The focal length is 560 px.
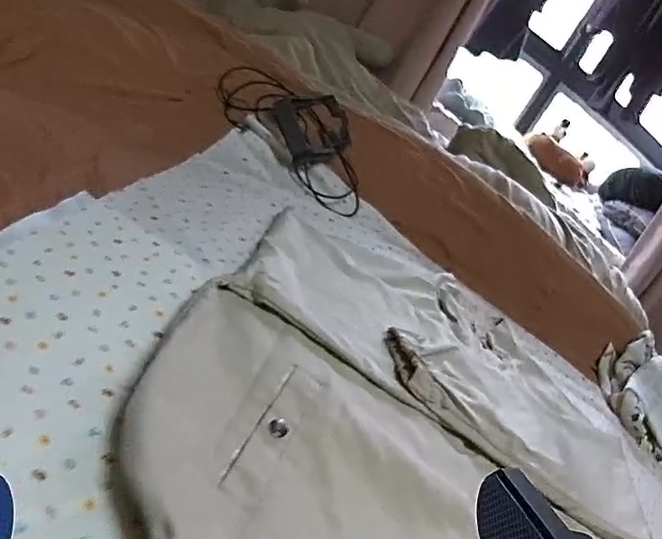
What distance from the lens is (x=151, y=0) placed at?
0.904m

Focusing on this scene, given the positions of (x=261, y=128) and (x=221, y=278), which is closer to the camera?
(x=221, y=278)

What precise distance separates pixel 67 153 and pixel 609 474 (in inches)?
32.56

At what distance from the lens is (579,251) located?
3.856 feet

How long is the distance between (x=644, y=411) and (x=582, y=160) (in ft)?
6.050

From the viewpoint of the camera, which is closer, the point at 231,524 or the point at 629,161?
the point at 231,524

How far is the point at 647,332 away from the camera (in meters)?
1.121

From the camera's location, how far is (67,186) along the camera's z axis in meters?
0.490

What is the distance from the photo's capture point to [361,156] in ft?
3.240

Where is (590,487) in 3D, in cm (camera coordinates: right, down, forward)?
(35.0, 27.3, 62.9)

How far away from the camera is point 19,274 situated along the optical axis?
34.5 centimetres

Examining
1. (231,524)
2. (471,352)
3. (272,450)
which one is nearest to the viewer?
(231,524)

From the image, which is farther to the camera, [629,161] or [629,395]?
[629,161]

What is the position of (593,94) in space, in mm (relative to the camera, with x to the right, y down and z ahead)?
(1262, -826, 2318)

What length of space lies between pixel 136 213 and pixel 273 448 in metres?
0.290

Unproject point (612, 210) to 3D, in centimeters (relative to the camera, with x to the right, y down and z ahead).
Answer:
(120.9, -26.1, 213.6)

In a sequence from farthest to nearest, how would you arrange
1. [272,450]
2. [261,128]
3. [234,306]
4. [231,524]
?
[261,128], [234,306], [272,450], [231,524]

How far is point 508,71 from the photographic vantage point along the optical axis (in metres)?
2.525

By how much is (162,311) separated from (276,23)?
3.849 feet

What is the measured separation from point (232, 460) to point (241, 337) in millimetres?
138

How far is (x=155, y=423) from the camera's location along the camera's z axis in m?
0.290

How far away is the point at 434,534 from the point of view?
36.4cm

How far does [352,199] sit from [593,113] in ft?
6.995
